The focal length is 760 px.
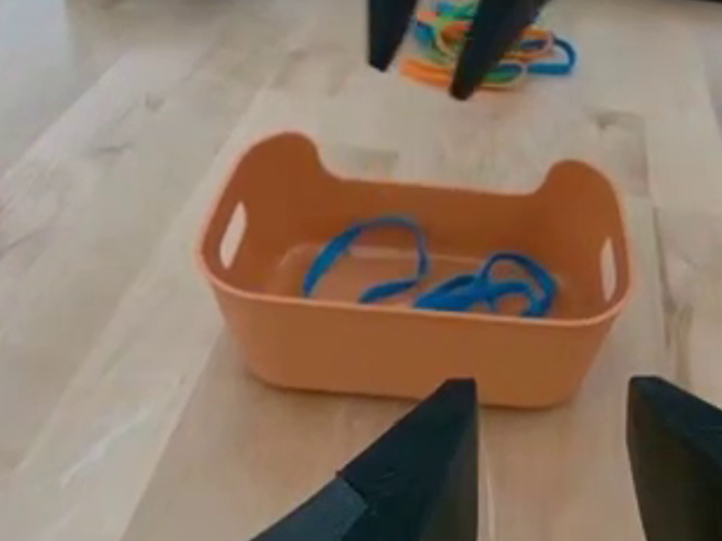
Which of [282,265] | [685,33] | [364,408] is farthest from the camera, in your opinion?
[685,33]

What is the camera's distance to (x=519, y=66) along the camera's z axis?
1.587ft

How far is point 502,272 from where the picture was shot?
1.116 feet

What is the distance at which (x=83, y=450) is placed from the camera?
0.283 m

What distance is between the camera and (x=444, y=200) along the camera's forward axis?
0.334 metres

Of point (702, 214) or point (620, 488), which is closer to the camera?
point (620, 488)

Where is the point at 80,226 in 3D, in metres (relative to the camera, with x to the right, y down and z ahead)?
(-0.128, -0.020, 0.377)

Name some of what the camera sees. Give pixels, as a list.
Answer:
- basket (416,296)

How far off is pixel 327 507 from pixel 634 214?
348mm

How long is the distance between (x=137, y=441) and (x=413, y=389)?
100mm

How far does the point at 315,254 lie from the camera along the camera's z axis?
0.350m

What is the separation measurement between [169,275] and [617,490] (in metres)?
0.211

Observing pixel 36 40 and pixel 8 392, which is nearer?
pixel 8 392

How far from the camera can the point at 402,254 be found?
0.349 m

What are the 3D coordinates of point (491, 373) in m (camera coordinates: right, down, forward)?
(0.047, 0.037, 0.267)

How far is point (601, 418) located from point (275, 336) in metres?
0.128

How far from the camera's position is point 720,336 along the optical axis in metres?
0.316

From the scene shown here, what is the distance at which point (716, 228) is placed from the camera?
1.218ft
